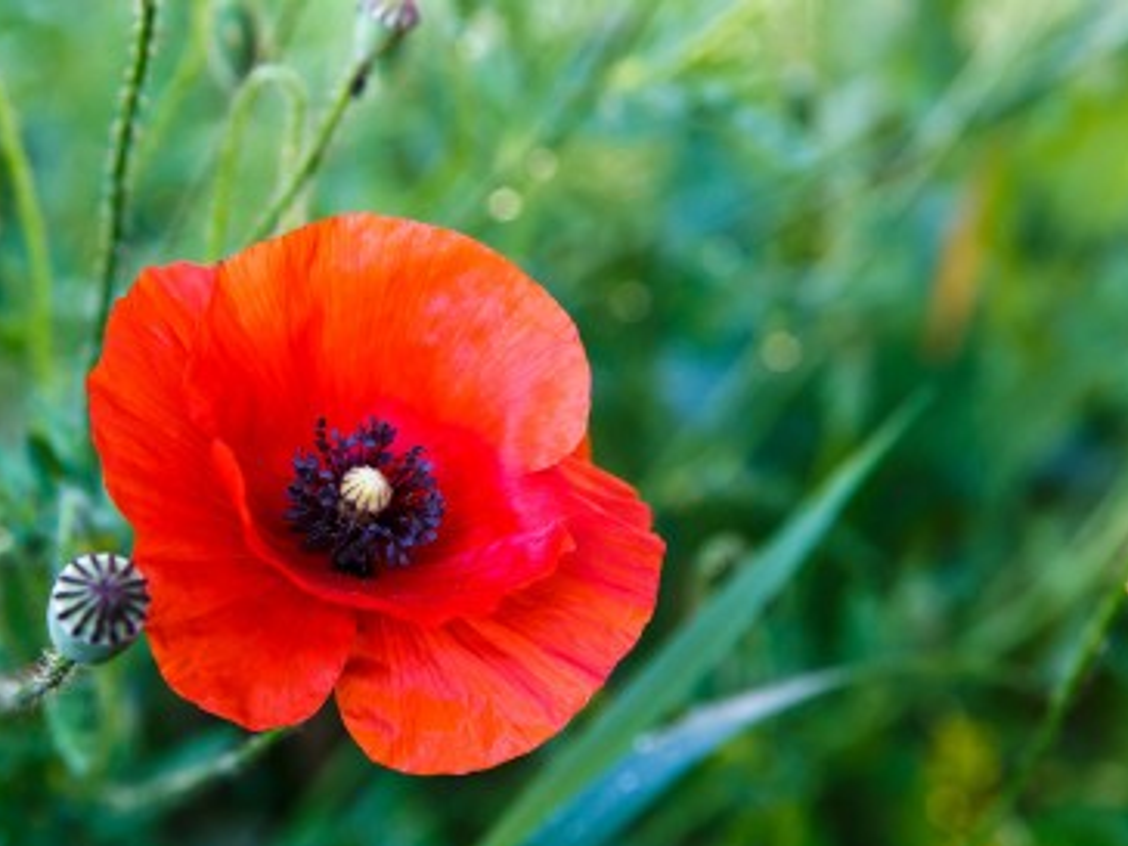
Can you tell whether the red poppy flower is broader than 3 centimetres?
Yes

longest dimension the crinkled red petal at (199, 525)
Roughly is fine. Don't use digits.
Five centimetres

